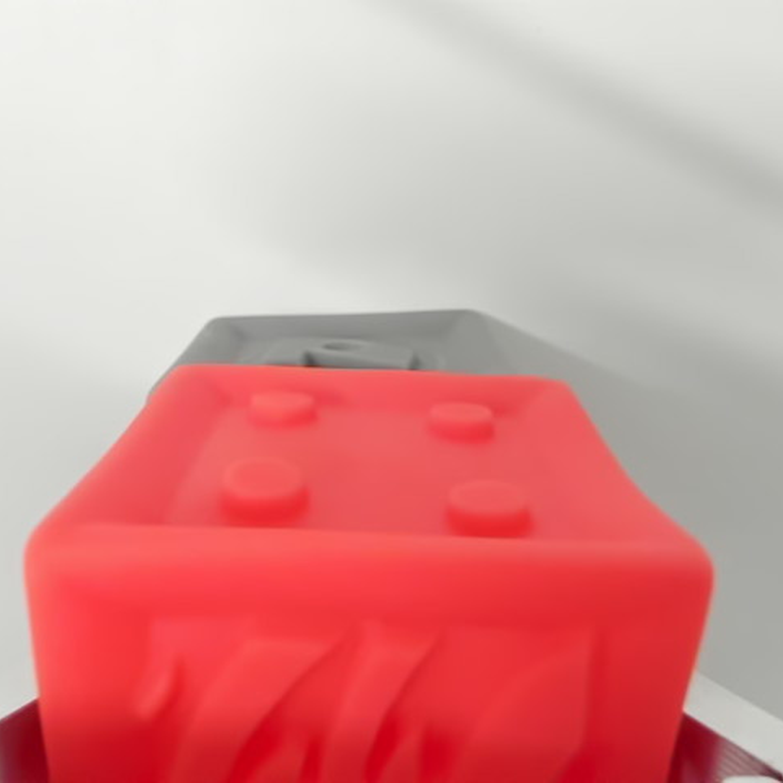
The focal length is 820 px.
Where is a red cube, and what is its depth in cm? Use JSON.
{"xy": [322, 575], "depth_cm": 6.7}
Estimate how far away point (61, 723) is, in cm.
7.3
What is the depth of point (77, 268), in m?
0.161
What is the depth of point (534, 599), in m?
0.068
